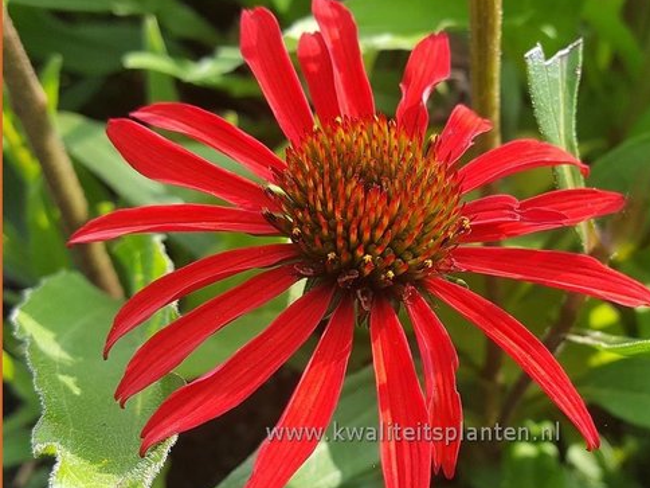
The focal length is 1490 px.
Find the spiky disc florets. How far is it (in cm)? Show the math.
Pixel: (368, 206)
Edge pixels: (286, 160), (450, 249)
Size in the image = √((450 − 286)² + (249 − 160)²) = 187 px
True size ≈ 3.1 cm
Distance = focal length × true size / size in the image = 1490 × 3.1 / 187 = 24.7 cm
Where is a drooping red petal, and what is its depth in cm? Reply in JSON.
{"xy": [399, 417], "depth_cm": 22.6}
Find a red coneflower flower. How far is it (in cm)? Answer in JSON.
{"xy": [349, 254], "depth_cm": 24.1}
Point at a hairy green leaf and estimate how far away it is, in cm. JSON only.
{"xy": [90, 424], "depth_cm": 22.8}
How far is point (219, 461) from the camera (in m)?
0.341
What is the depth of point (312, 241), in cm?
24.2
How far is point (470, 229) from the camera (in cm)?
25.1
